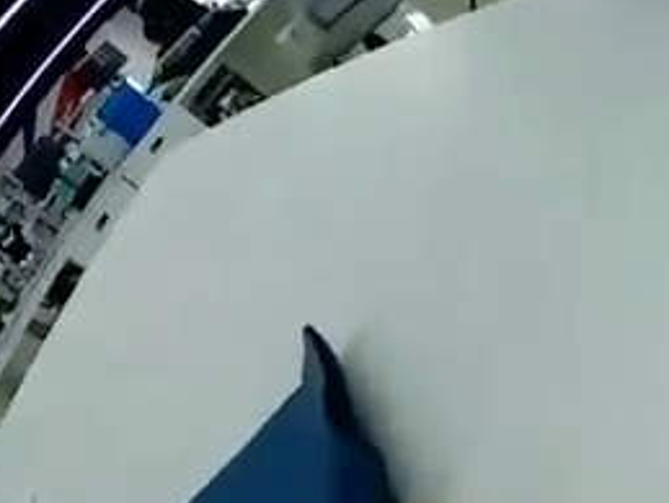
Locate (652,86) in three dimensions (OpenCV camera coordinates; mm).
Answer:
(109, -58, 159)

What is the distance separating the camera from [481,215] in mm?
192

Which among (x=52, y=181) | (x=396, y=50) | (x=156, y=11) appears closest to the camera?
(x=396, y=50)

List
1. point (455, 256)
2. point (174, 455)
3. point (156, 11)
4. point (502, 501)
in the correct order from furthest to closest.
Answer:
point (156, 11) → point (174, 455) → point (455, 256) → point (502, 501)

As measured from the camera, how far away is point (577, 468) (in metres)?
0.109

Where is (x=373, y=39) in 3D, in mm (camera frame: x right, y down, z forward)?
(166, -946, 2302)

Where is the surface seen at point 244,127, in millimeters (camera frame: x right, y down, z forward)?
(-101, -138, 590)

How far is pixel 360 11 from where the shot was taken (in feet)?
7.244

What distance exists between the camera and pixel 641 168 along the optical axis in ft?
0.473

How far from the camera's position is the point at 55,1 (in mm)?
4899

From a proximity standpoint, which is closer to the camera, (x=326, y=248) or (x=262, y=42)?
(x=326, y=248)

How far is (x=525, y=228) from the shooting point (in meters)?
0.171

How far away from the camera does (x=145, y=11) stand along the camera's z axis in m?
3.589

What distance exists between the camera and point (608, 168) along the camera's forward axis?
15.6cm

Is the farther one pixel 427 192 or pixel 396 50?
pixel 396 50

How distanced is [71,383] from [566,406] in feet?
1.838

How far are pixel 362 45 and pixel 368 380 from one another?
231.2cm

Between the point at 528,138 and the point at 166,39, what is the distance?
154.58 inches

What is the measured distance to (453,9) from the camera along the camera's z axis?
2565 millimetres

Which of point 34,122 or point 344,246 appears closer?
point 344,246

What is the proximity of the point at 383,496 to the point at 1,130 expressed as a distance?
604.2cm

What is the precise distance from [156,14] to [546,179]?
406.2 cm

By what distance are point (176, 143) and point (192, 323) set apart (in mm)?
1995
